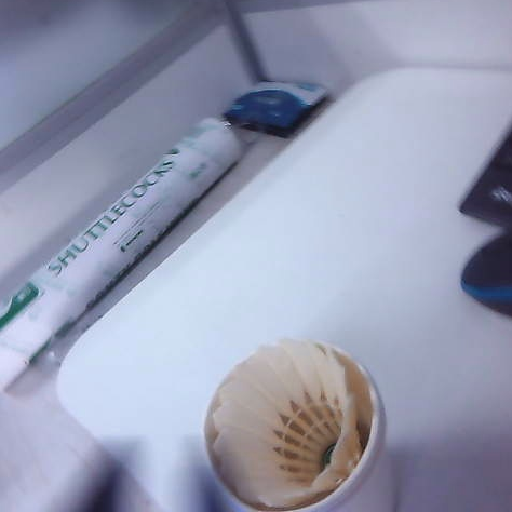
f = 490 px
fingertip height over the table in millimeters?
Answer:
188 mm
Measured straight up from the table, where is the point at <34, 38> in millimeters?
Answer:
174 mm
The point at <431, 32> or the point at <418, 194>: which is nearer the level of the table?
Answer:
the point at <418, 194>
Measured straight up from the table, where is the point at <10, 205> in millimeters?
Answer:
50 mm
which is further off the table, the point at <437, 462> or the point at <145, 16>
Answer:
the point at <145, 16>
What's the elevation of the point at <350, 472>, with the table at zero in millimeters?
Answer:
86 mm
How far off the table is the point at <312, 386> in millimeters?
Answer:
84 mm
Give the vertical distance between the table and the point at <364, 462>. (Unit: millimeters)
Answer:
90 mm
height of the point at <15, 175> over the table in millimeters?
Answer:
73 mm
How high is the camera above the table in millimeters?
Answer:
268 mm
